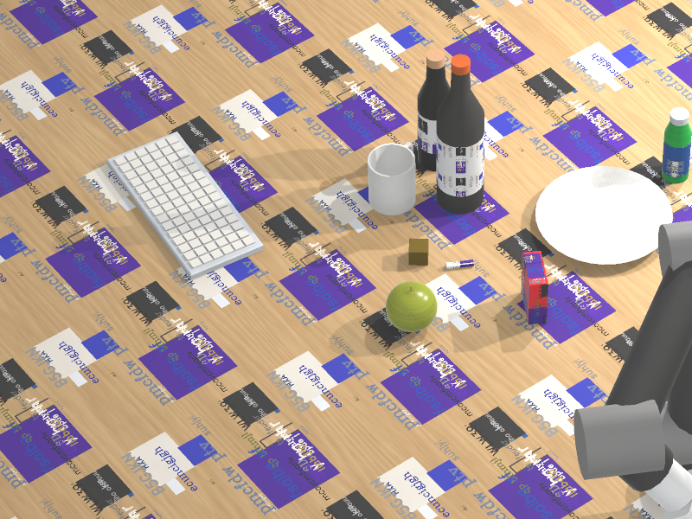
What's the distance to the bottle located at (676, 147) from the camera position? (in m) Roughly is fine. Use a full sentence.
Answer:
The bottle located at (676, 147) has a depth from the camera of 4.9 m.
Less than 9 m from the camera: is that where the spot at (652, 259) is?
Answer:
Yes
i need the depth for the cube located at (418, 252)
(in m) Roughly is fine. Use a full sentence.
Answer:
The range from the camera to the cube located at (418, 252) is 4.8 m.
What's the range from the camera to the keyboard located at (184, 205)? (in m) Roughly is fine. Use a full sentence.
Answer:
The keyboard located at (184, 205) appears at a camera distance of 4.9 m.
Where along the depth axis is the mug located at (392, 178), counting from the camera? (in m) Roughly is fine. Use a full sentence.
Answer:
Measured from the camera, the mug located at (392, 178) is 4.9 m away.
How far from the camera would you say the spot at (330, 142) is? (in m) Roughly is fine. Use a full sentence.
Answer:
The distance from the camera to the spot at (330, 142) comes out to 5.0 m.
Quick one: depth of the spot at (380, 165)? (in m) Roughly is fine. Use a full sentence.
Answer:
From the lens, the spot at (380, 165) is about 4.9 m away.
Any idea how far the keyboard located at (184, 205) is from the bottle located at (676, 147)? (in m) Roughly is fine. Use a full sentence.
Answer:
In the real scene, the keyboard located at (184, 205) and the bottle located at (676, 147) are separated by 0.8 m, point to point.
